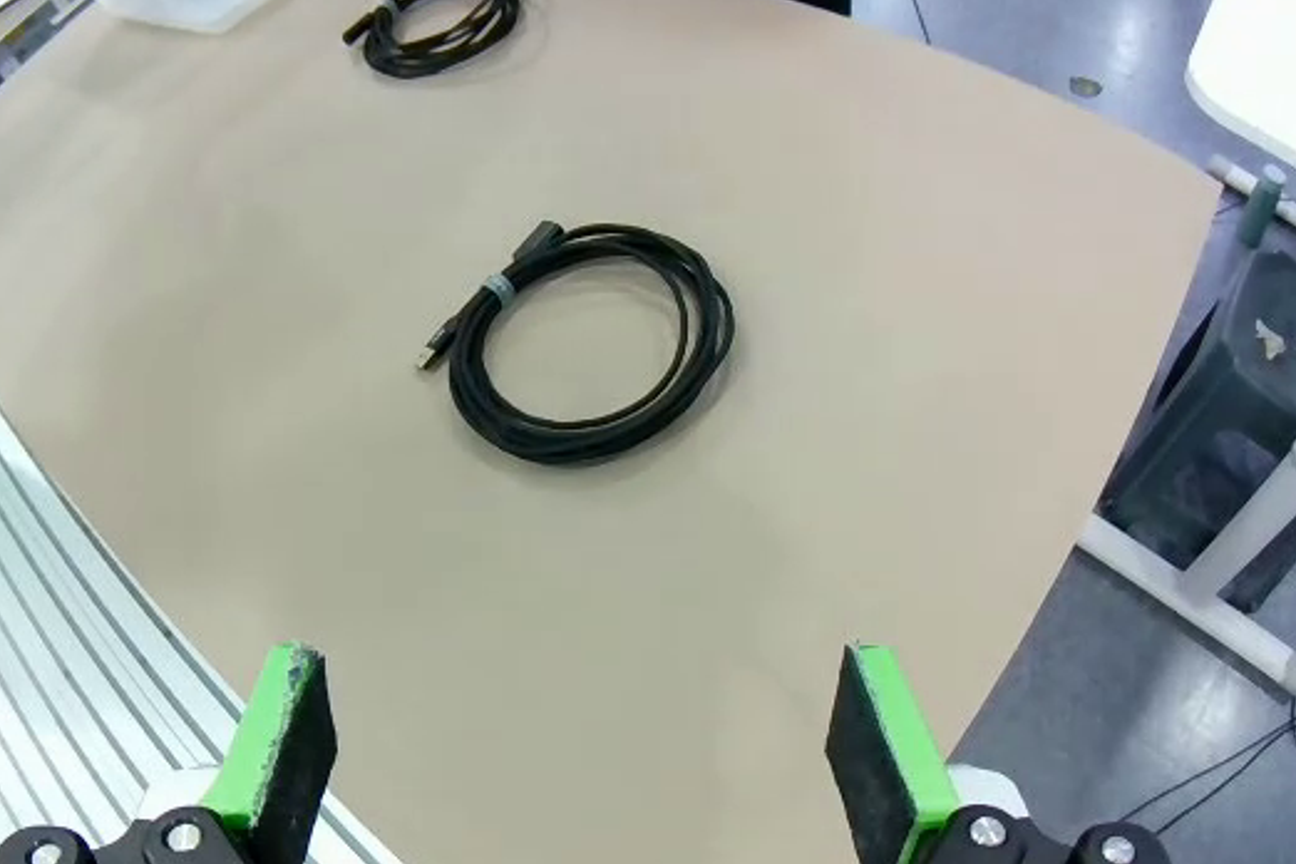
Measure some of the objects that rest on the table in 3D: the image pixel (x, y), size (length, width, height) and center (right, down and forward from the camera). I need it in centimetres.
1. coiled black cable: [706, 306], [15.0, 14.1, 1.9], [-3.1, -4.8, 47.5] cm

